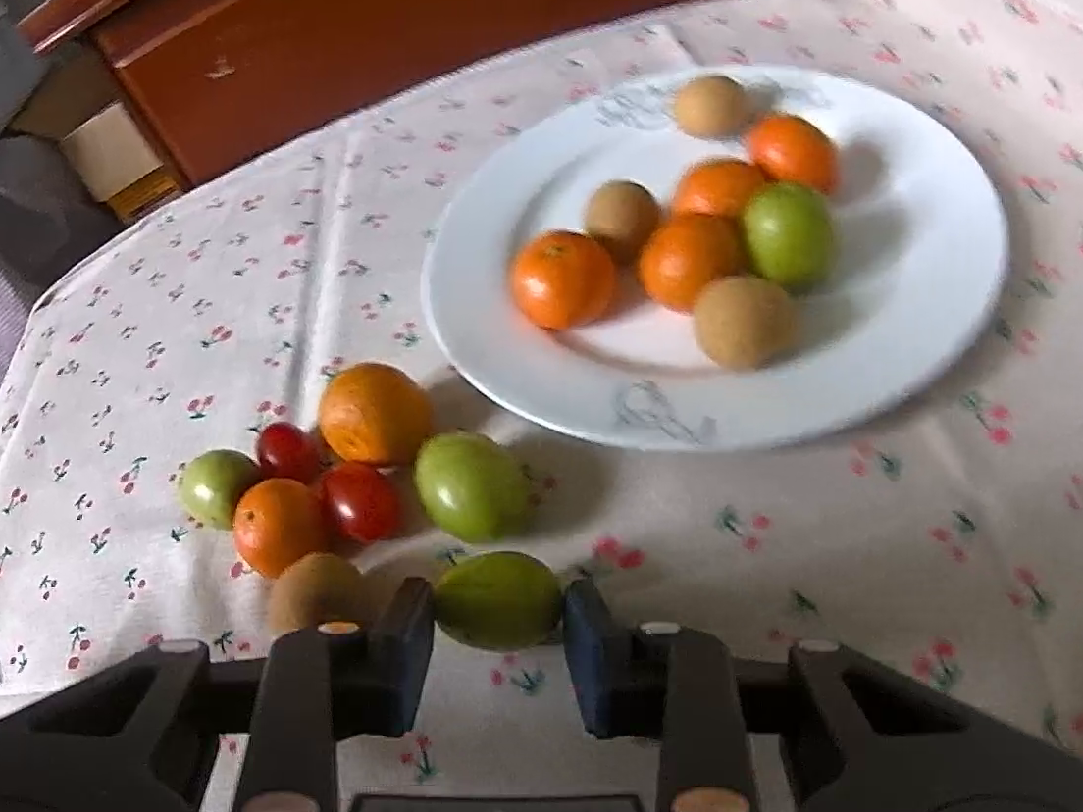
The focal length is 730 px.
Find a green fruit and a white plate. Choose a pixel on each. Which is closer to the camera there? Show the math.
Green fruit: at (495, 600), depth ≈ 14.0 cm
White plate: at (898, 394), depth ≈ 16.7 cm
Depths: 14.0 < 16.7
Answer: green fruit
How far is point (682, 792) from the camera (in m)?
0.060
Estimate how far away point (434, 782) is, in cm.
16.2
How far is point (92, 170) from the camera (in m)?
0.526
